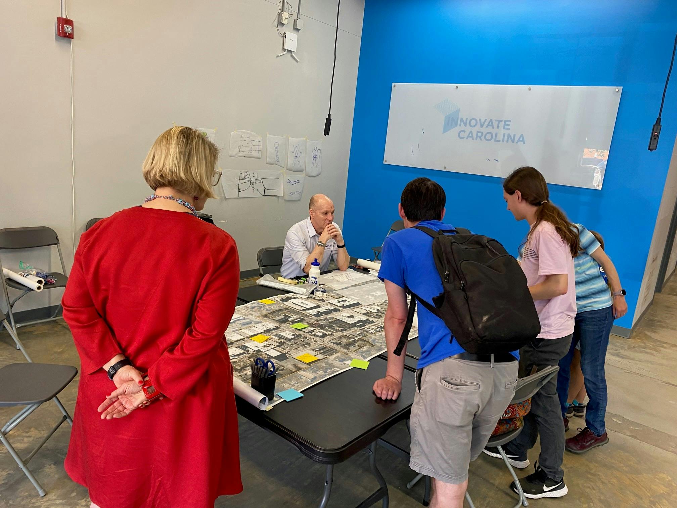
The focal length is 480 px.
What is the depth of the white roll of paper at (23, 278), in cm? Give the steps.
Opposite edges: (2, 271), (43, 286)
True size across the view ~ 29.7 cm
Size in pixels = sqrt((43 - 2)**2 + (286 - 271)**2) = 44 px
Distance = focal length * true size / size in pixels = 480 * 29.7 / 44 = 324.0 cm
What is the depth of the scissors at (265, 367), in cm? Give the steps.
Opposite edges: (251, 367), (276, 367)
True size across the view ~ 9.1 cm
Size in pixels = 276 - 251 = 25 px
Distance = focal length * true size / size in pixels = 480 * 9.1 / 25 = 174.7 cm
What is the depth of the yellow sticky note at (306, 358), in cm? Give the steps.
Opposite edges: (295, 358), (318, 358)
True size across the view ~ 10.3 cm
Size in pixels = 318 - 295 = 23 px
Distance = focal length * true size / size in pixels = 480 * 10.3 / 23 = 215.0 cm
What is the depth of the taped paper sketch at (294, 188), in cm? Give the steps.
Opposite edges: (294, 174), (294, 200)
True size across the view ~ 32.1 cm
Size in pixels = 200 - 174 = 26 px
Distance = focal length * true size / size in pixels = 480 * 32.1 / 26 = 592.6 cm
